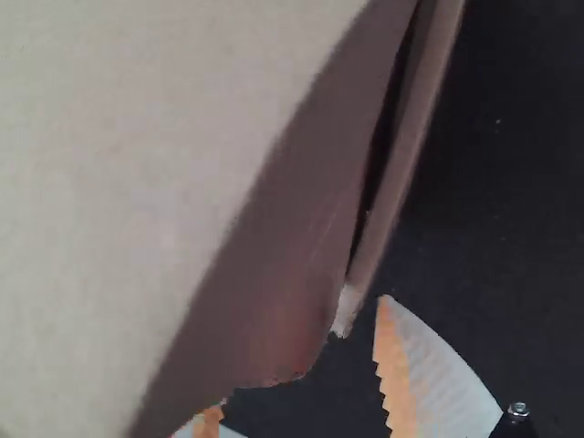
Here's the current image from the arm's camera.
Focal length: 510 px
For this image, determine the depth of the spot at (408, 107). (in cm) ~10.9 cm.
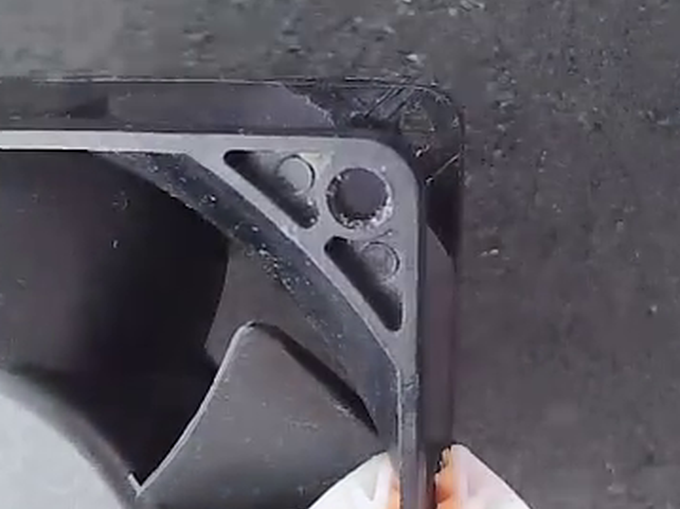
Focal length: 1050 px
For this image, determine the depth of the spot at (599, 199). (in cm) ~16.7 cm.
